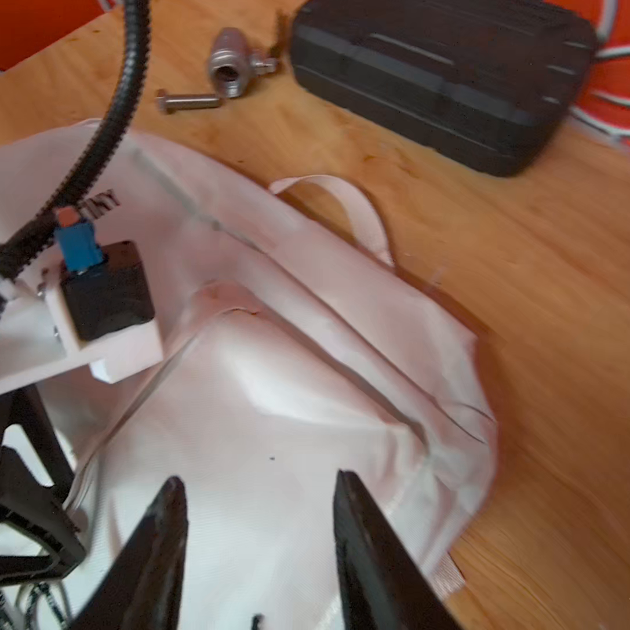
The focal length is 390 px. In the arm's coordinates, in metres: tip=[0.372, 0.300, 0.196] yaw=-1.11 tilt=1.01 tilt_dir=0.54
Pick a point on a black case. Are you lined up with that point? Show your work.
Black case: at (440, 66)
Going straight down, the gripper lands at: (292, 506)
Gap right in the picture ≈ 0.136 m
Gap up in the picture ≈ 0.288 m
Picture right, in the arm's axes = (cos(yaw), sin(yaw)) = (cos(-1.11), sin(-1.11)) = (0.445, -0.896)
Picture up, in the arm's axes = (-sin(yaw), cos(yaw)) = (0.896, 0.445)
Move = gap right × picture right + gap up × picture up = 0.136 × (0.445, -0.896) + 0.288 × (0.896, 0.445) = (0.319, 0.006) m
Goal = tip + move = (0.372, 0.300) + (0.319, 0.006) = (0.691, 0.306) m
Distance to move = √(0.319² + 0.006²) = 0.319 m
Lined up (within 0.02 m)? 0.319 ≥ 0.02, so no
